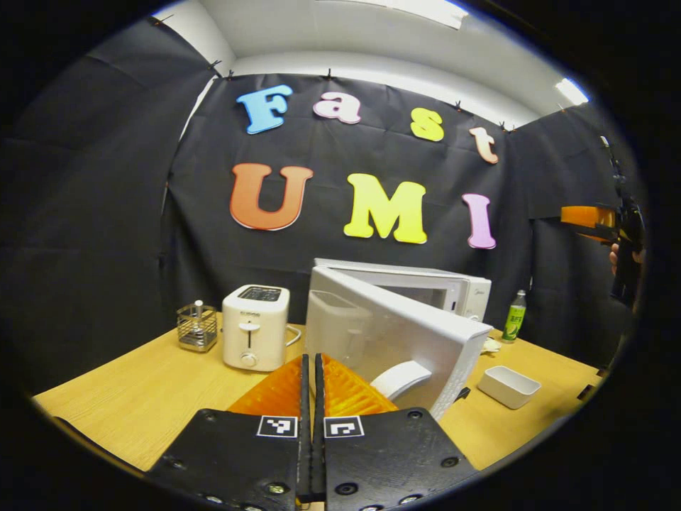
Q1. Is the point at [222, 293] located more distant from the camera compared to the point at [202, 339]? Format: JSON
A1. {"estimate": true}

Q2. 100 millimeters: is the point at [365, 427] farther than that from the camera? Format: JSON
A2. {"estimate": false}

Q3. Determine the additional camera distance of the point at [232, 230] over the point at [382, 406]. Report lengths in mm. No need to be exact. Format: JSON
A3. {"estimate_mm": 666}

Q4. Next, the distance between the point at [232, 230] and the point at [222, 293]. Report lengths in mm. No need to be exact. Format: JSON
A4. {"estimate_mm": 266}

